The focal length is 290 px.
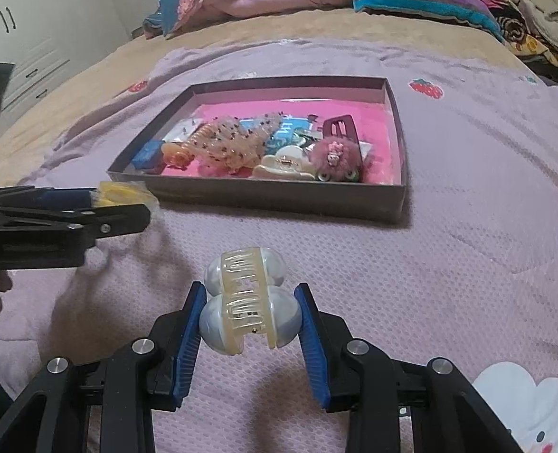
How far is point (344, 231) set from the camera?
0.768ft

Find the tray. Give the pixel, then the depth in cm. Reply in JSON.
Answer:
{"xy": [290, 204], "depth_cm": 24.8}

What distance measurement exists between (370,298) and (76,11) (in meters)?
2.932

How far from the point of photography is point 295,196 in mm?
239

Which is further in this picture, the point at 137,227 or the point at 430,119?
the point at 430,119

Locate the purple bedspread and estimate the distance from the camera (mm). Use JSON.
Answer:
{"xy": [489, 239], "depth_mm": 202}

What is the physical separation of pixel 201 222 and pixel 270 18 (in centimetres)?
113.2

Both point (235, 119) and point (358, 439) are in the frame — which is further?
point (235, 119)

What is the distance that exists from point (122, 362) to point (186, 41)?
1.231m

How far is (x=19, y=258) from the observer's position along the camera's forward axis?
94mm

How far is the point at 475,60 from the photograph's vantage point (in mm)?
475

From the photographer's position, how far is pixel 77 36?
1651 millimetres

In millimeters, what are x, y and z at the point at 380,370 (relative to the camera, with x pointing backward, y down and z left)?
(-67, 38, -27)

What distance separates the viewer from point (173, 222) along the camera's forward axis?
0.876 feet

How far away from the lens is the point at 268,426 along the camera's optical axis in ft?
0.478

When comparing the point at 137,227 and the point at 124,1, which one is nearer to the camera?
the point at 137,227

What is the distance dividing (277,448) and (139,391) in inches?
4.94

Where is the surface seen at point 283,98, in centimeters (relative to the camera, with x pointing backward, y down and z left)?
(-40.3, -18.8, -1.0)

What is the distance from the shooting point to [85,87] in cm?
81.2
